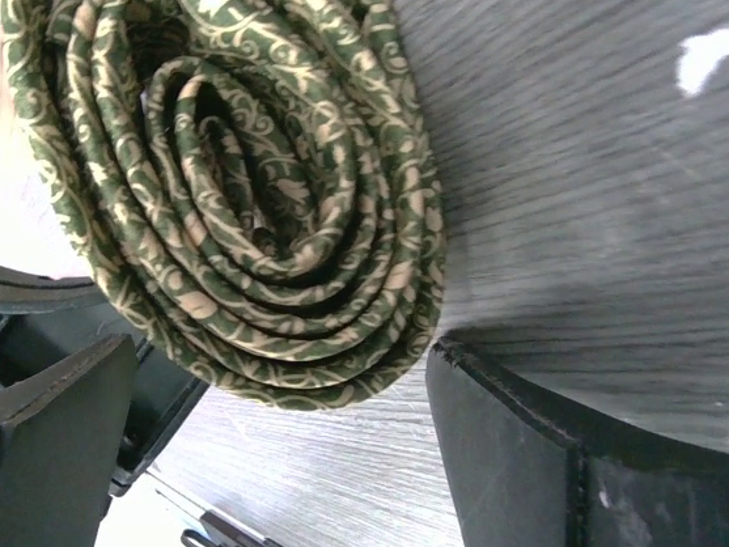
At what distance from the camera does the surface at column 93, row 94 appear?
10.4 cm, roughly.
What's the as-the-crow-flies distance from the surface at column 427, row 126 to the surface at column 564, row 535?
Approximately 7.1 cm.
Tell which is farther away: the surface at column 564, row 535 or the surface at column 427, row 126.
I think the surface at column 427, row 126.
Need depth of the surface at column 246, row 39 from the camera.
I'd say 10.8 cm.
